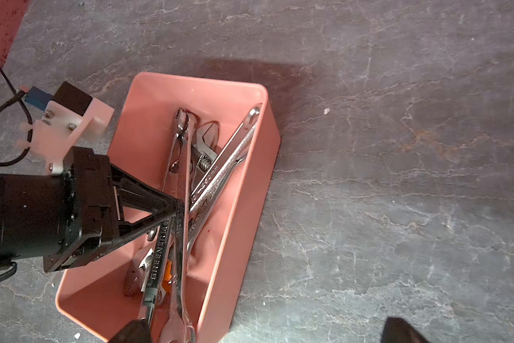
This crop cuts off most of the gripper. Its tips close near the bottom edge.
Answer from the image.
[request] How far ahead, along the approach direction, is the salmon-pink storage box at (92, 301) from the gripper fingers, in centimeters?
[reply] Approx. 12.8 centimeters
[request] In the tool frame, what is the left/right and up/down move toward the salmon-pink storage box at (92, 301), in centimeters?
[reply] 17.2 centimeters to the left; 13.2 centimeters down
